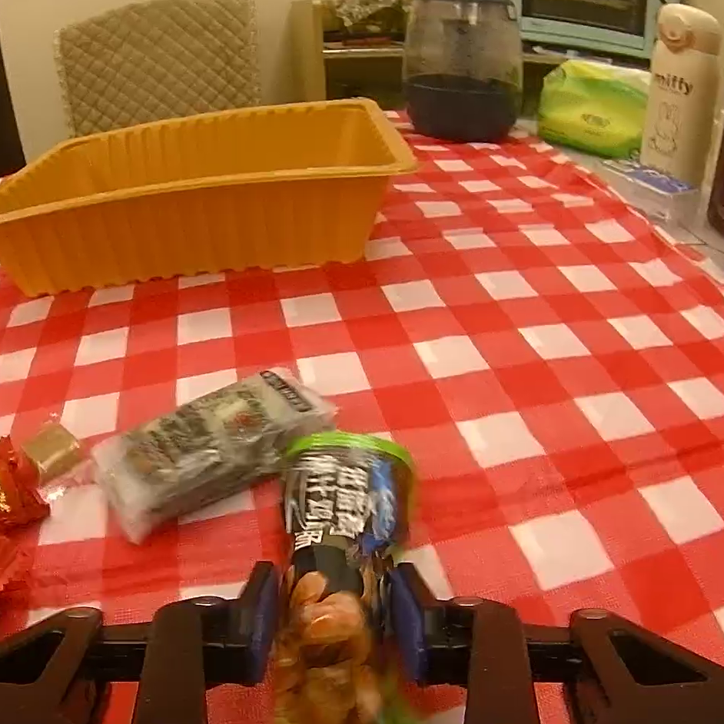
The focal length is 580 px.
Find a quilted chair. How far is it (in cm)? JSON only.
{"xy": [160, 61], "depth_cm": 96.9}
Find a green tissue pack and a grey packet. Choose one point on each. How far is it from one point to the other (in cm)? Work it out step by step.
Green tissue pack: pixel (590, 100), depth: about 49.7 cm
Grey packet: pixel (214, 446), depth: about 19.1 cm
Difference across the image: about 48.5 cm
Depth difference = 49.7 - 19.1 = 30.6 cm
Total distance = sqrt(difference across the image^2 + depth difference^2) = sqrt(48.5^2 + 30.6^2) = 57.3 cm
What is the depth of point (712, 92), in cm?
35.8
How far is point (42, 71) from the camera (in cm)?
108.1
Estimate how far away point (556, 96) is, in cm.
51.7
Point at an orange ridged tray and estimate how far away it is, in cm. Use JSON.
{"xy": [183, 230], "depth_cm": 29.1}
